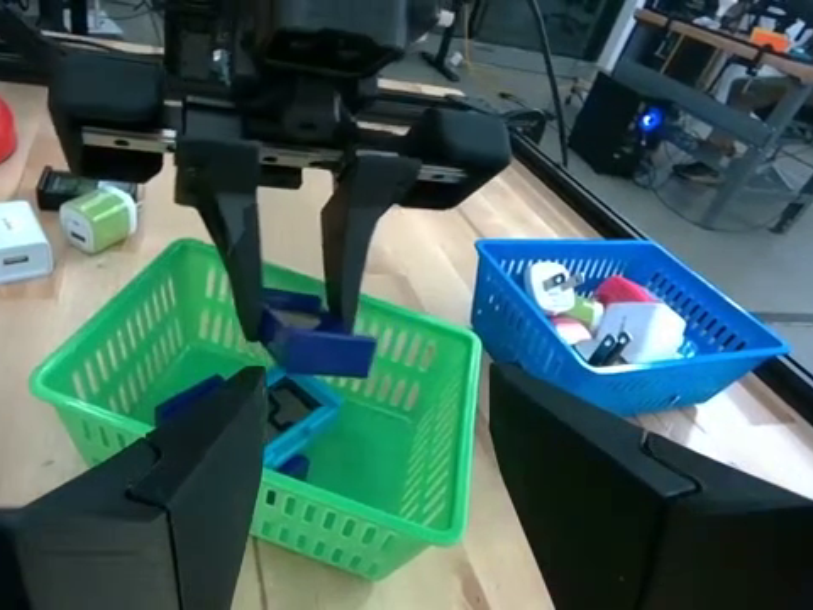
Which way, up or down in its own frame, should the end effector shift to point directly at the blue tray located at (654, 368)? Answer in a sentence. In the gripper frame, pointing straight at the blue tray located at (654, 368) requires the gripper to move down.
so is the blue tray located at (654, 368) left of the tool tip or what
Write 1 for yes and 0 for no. 0
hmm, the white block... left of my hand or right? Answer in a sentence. Horizontally, the white block is offset from the gripper to the left.
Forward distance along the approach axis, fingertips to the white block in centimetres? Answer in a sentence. The fingertips would come level with the white block after a forward move of 19.1 centimeters.
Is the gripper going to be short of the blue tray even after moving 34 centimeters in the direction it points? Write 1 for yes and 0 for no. 0
